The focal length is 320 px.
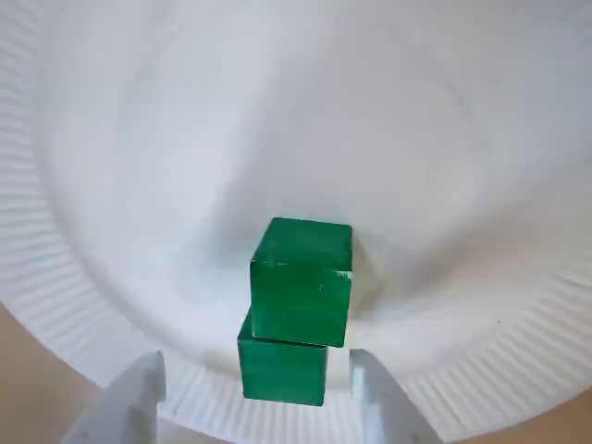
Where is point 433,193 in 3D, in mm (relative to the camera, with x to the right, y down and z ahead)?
(41, -12, 80)

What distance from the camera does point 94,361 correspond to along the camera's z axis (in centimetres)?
11.9

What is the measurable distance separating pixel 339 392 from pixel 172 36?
122 millimetres

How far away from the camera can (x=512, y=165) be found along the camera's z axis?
0.246 ft

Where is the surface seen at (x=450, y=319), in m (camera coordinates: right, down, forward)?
(0.054, 0.023, 0.097)

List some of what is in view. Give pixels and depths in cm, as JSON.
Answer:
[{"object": "white paper plate", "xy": [55, 278], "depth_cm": 10.7}]

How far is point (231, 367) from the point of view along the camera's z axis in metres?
0.119

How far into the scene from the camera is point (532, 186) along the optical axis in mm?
76

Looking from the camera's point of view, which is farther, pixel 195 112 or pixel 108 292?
pixel 108 292

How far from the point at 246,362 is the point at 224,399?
2.11 inches

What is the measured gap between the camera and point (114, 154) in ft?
0.284

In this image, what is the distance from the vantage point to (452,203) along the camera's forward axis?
81mm

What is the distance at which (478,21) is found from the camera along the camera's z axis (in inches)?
2.51

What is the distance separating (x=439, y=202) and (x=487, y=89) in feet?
0.085

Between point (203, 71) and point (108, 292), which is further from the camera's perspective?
point (108, 292)

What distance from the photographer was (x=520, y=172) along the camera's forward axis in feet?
0.247

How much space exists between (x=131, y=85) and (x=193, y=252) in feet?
0.152
